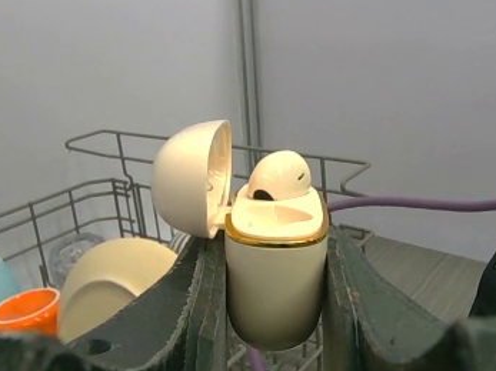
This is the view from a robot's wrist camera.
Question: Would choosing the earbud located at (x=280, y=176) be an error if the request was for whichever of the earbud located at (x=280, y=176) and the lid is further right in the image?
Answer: no

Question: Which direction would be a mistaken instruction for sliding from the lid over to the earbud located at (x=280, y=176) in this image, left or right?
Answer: left

